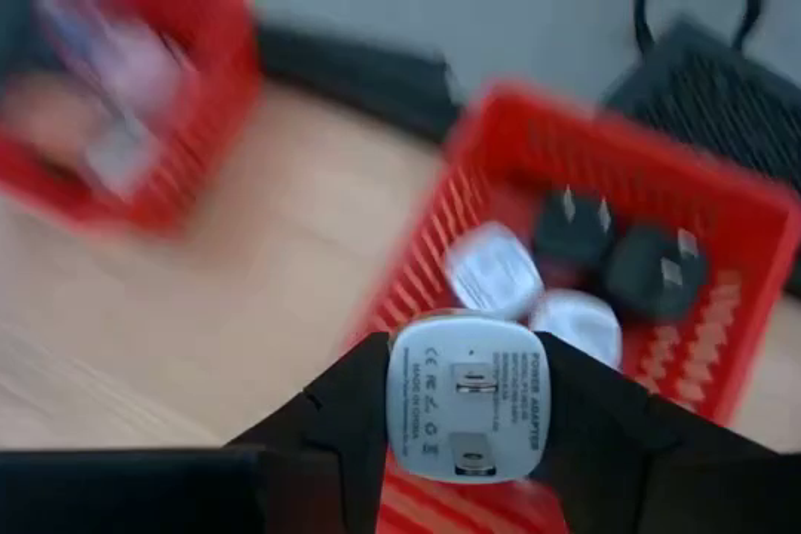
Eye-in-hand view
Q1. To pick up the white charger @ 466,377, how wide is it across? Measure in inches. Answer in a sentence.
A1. For the white charger @ 466,377, the width is 1.1 inches.

